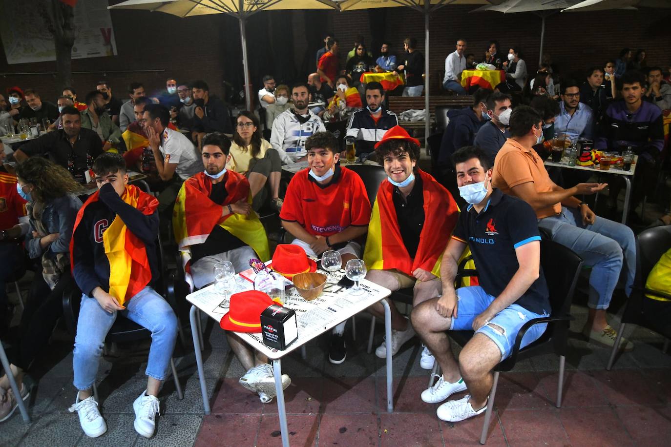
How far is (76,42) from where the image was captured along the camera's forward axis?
14219 mm

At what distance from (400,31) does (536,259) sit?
12274 mm

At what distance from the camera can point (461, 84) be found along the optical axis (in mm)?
10523

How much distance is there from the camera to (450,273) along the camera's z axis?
2977 mm

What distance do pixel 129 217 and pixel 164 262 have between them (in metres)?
0.57

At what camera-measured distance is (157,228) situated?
3.26 metres

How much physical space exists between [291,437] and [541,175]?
91.3 inches

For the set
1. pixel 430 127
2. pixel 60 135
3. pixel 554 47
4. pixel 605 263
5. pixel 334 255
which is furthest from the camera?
pixel 554 47

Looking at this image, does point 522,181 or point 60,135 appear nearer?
point 522,181

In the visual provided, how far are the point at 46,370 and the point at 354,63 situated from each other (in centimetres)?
961

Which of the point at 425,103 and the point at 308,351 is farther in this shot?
the point at 425,103

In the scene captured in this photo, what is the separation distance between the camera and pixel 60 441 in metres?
2.85

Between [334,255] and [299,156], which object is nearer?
[334,255]

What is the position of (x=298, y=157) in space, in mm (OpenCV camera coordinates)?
(-381, -684, 5402)

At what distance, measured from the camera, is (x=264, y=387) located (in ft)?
9.54

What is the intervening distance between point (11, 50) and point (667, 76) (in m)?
15.6

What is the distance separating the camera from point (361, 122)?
5.51 m

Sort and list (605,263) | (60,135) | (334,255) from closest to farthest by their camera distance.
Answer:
(334,255) < (605,263) < (60,135)

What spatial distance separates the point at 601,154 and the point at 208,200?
11.3ft

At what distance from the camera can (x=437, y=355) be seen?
293 centimetres

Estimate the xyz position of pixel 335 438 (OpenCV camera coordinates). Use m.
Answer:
(0.00, 1.14, 2.77)

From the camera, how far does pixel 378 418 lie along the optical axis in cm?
289

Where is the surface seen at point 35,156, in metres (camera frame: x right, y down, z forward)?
(-1.89, -0.42, 3.30)
